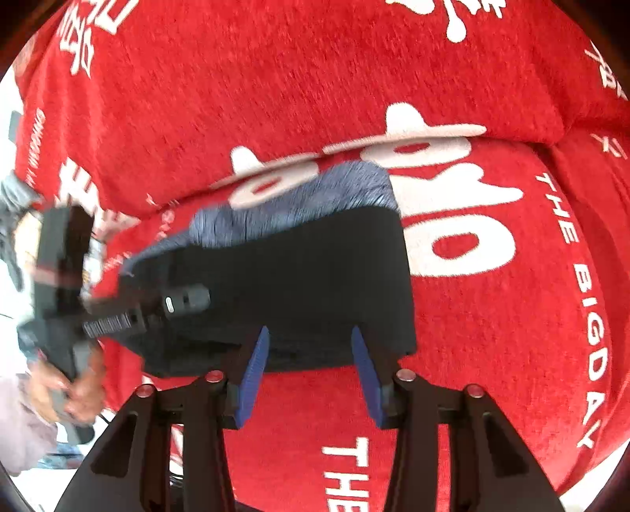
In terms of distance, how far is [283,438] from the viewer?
18.6 centimetres

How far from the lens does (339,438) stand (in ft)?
0.551

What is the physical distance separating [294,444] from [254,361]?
15.7cm

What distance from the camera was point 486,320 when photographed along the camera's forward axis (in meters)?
0.154

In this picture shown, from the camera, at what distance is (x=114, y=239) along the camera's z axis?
21.46 inches

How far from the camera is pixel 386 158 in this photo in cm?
25.3

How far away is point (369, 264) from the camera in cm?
16.8

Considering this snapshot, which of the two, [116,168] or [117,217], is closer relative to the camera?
[116,168]

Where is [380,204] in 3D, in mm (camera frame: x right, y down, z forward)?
(55, -49, 178)

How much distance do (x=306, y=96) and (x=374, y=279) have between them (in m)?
0.203

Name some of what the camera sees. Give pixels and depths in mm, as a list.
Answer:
- red sofa cover (492, 314): 153 mm

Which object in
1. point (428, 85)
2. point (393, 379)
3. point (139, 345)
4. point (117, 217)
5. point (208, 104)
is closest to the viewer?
point (393, 379)

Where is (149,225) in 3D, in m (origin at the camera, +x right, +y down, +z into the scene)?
(-0.373, -0.100, 0.471)

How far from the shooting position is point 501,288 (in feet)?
0.513

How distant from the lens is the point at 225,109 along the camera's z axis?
9.18 inches

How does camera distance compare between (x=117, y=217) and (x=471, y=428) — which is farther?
(x=117, y=217)

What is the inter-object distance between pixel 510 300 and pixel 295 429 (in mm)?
218

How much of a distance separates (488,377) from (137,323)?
25.5 centimetres
